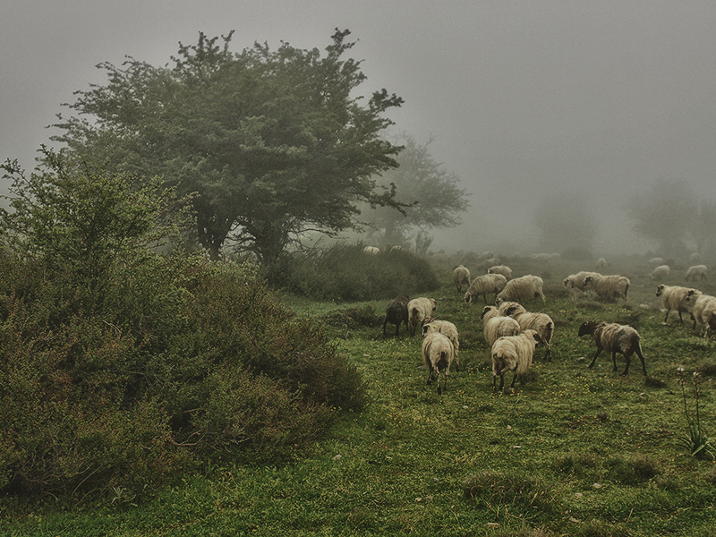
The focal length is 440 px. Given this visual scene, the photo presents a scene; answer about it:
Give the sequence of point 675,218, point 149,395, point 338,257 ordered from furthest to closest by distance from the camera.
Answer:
point 675,218, point 338,257, point 149,395

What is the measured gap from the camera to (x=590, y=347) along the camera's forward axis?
41.0ft

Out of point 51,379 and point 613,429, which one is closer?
point 51,379

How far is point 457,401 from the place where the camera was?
8.65 m

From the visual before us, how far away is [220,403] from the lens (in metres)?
6.06

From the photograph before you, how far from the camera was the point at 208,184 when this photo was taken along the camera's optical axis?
17.5 metres

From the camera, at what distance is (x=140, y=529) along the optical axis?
451 centimetres

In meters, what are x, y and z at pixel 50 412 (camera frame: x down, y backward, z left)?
(1.60, -5.08, 3.42)

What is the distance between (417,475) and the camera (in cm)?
570

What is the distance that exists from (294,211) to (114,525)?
1743 cm

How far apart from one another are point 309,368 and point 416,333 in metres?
7.48

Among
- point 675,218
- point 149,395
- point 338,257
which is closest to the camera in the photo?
point 149,395

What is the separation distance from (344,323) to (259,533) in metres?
11.2

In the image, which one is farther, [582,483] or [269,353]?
[269,353]

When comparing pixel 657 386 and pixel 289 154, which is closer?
pixel 657 386

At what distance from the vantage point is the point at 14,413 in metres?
4.88

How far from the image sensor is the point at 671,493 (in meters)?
4.90

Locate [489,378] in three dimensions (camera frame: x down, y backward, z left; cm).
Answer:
(255, -1026, -306)

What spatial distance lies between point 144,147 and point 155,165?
4.37ft

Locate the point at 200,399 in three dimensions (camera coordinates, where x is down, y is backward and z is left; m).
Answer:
(1.83, -6.29, 2.20)

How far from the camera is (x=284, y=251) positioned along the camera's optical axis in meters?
22.7

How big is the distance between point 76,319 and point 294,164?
15138 mm

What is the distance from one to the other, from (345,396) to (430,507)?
11.0 ft
